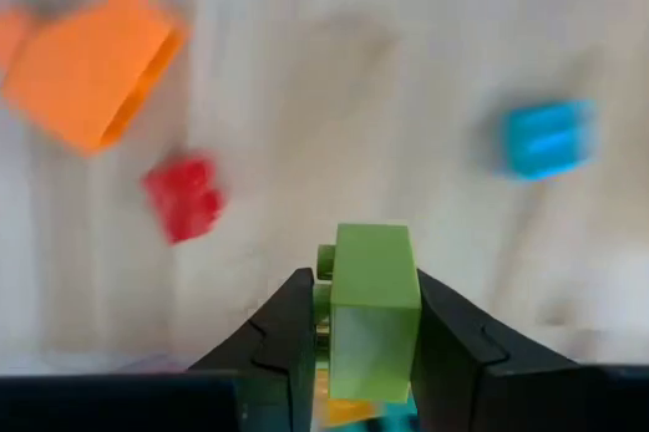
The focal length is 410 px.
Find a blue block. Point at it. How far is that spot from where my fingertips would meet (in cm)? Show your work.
Where the fingertips would meet: at (364, 291), depth ≈ 10.9 cm
Blue block: at (547, 135), depth ≈ 19.0 cm
Forward = object depth - fingertip depth = 19.0 - 10.9 = 8.1 cm
Right of the fingertips ≈ 9.4 cm
Down from the fingertips ≈ -6.0 cm
Distance = sqrt(forward^2 + right^2 + down^2) = sqrt(8.1^2 + 9.4^2 + (-6.0)^2) = 13.8 cm
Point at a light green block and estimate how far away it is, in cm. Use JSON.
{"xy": [373, 299], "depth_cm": 8.6}
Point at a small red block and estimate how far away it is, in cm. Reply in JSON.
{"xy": [184, 197], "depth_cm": 17.3}
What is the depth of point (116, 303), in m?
0.222
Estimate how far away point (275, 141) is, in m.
0.200
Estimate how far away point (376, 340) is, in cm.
8.8
